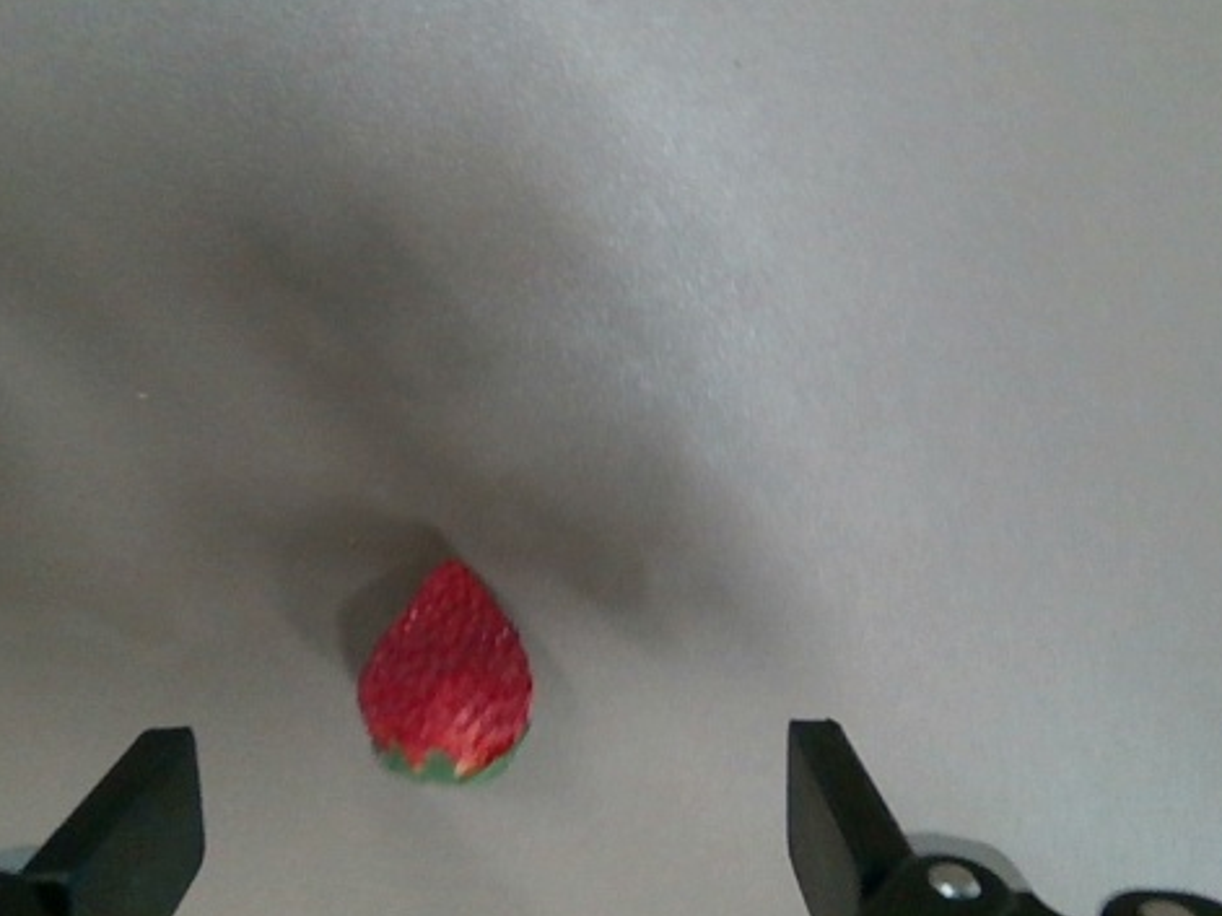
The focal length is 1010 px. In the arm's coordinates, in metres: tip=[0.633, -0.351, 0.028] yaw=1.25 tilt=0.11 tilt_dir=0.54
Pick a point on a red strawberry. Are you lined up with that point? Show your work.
Red strawberry: pixel (447, 673)
Spot straight below the gripper: (493, 735)
Error right in the picture: about -0.008 m
Error up in the picture: about 0.011 m
Picture right, in the arm's axes = (cos(yaw), sin(yaw)) = (cos(1.25), sin(1.25)) = (0.315, 0.949)
Picture up, in the arm's axes = (-sin(yaw), cos(yaw)) = (-0.949, 0.315)
Move = error right * picture right + error up * picture up = -0.008 * (0.315, 0.949) + 0.011 * (-0.949, 0.315) = (-0.013, -0.004) m
Goal = tip + move = (0.633, -0.351) + (-0.013, -0.004) = (0.620, -0.355) m
Distance to move = sqrt((-0.013)^2 + (-0.004)^2) = 0.014 m
Lined up (within 0.02 m)? 0.014 < 0.02, so yes
